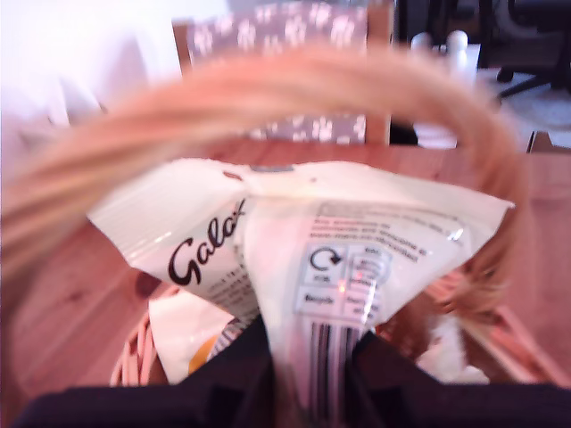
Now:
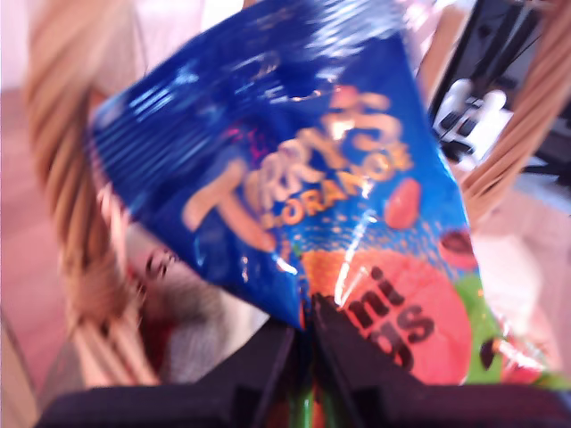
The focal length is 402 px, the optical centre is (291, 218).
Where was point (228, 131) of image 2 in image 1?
hidden
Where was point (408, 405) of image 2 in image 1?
on the gripper
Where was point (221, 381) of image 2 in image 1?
on the gripper
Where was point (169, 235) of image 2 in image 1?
moved
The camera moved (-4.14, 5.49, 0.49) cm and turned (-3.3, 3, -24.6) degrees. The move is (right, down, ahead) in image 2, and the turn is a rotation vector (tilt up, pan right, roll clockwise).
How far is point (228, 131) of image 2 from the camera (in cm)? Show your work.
Match in image 1: hidden, so can't triangulate
Depth by eye ≈ 11.7 cm
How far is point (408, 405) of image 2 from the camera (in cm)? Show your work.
Match in image 1: it moves with the camera, so can't triangulate
Depth by eye ≈ 5.4 cm
